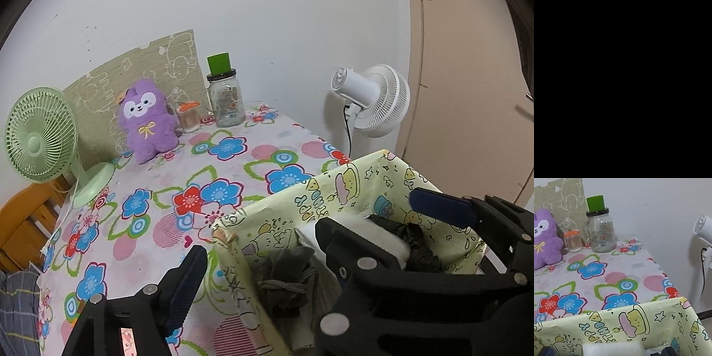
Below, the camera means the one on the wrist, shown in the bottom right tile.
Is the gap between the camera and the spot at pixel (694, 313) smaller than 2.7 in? No
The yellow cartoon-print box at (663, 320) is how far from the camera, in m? The yellow cartoon-print box at (663, 320) sits about 0.178 m away.
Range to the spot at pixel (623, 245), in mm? 565 mm or so.
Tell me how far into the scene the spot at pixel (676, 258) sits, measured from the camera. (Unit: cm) Its depth is about 77.1 cm.
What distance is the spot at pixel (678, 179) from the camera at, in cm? 58.9 cm, roughly.
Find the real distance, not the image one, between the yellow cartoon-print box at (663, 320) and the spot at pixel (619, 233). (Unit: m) Best guess: 0.527 m.
